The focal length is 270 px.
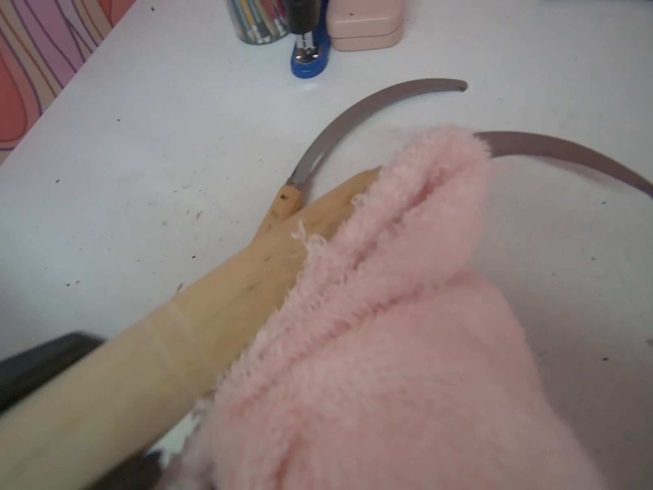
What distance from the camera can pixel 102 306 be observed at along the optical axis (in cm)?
21.5

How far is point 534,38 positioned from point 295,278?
30.5 cm

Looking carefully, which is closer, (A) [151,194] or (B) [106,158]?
(A) [151,194]

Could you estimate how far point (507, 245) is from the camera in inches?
7.83

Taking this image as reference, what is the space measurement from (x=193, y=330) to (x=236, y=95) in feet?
0.93

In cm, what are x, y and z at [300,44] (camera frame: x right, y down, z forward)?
(-2.5, -17.5, 25.5)

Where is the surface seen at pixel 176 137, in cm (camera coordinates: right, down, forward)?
(-15.8, -10.5, 26.8)

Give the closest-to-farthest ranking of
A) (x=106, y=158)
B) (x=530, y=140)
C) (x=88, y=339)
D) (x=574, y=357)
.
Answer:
(x=88, y=339)
(x=574, y=357)
(x=530, y=140)
(x=106, y=158)

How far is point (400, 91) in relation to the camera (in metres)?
0.25

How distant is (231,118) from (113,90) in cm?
18.3

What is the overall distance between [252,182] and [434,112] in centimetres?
16.1

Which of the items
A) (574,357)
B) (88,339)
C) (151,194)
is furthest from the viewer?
(151,194)

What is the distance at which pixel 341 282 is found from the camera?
6.6cm

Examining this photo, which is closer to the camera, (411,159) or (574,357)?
(411,159)

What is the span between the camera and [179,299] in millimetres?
58

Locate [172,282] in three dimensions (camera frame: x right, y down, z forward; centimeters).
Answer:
(-13.0, 3.0, 21.5)

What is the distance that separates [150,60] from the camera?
316 millimetres

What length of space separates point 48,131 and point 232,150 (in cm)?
26.6

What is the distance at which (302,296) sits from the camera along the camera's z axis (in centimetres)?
6.4

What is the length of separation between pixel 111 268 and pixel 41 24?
1.246 feet

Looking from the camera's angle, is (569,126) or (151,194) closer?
(569,126)

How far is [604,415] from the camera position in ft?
0.54

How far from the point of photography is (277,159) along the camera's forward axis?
0.795ft
